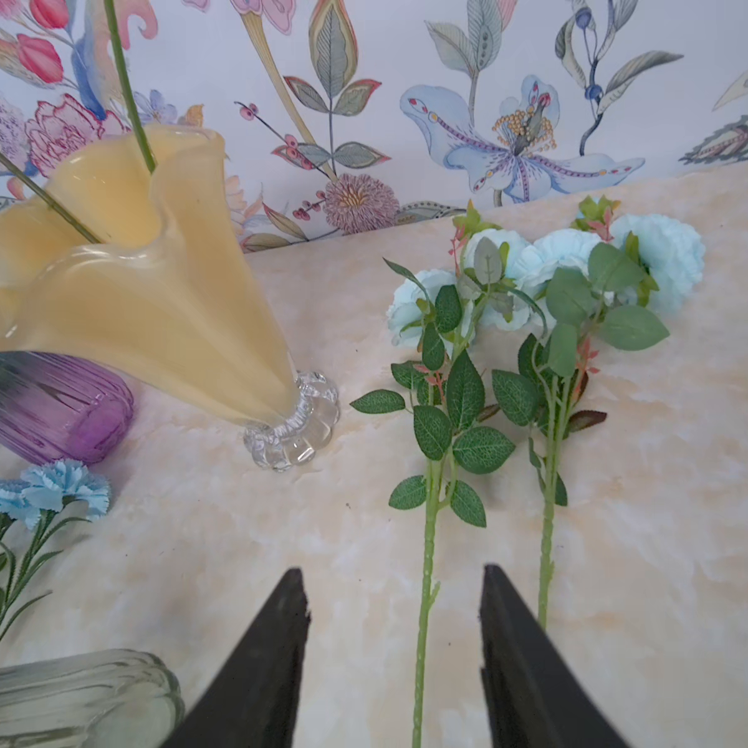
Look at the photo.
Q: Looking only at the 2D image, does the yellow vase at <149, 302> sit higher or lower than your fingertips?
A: Higher.
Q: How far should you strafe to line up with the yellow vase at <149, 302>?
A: 4.5 in to the left.
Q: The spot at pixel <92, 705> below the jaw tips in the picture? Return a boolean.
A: True.
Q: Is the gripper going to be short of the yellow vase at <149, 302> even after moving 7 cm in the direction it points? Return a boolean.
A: True
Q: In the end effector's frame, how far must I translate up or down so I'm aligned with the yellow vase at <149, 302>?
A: 0.9 in up.
